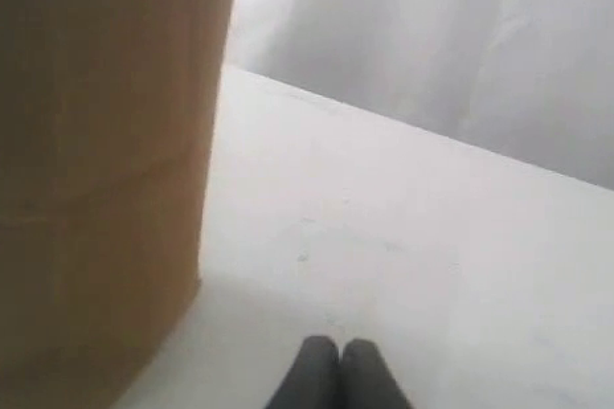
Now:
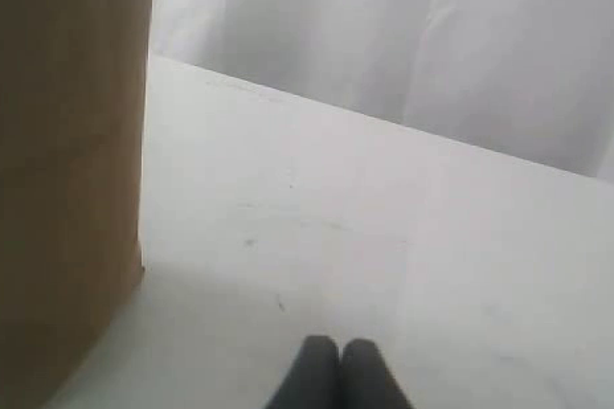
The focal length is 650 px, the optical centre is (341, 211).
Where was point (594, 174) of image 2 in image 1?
out of view
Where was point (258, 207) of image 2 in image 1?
[313, 222]
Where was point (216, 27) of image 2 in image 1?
[279, 35]
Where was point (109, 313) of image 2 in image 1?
[165, 326]
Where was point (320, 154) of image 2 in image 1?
[377, 168]
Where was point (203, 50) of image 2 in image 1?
[267, 60]
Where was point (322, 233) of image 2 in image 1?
[374, 252]
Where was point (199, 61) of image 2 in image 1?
[263, 70]
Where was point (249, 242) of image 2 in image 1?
[302, 259]
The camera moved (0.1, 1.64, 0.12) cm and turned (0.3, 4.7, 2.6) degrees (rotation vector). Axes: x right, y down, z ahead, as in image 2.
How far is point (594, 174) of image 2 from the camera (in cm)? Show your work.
In image 1: out of view, so can't triangulate
Depth by eye: about 75.4 cm
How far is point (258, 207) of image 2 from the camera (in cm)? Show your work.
In image 1: (313, 222)
Lens distortion: small
With the camera's turn undone = (313, 222) rotated by (-0.3, -4.7, -2.6) degrees = (260, 228)
Disparity in y = 228 - 207 = 21 px
Pixels from centre = 228 - 211 = 17 px
Depth = (focal length * move down - pixels from centre * move ahead) / disparity = (650 * 1.64 - 17 * 0.12) / 21 = (1066 - 2.04) / 21 = 1063.96 / 21 = 50.7 cm
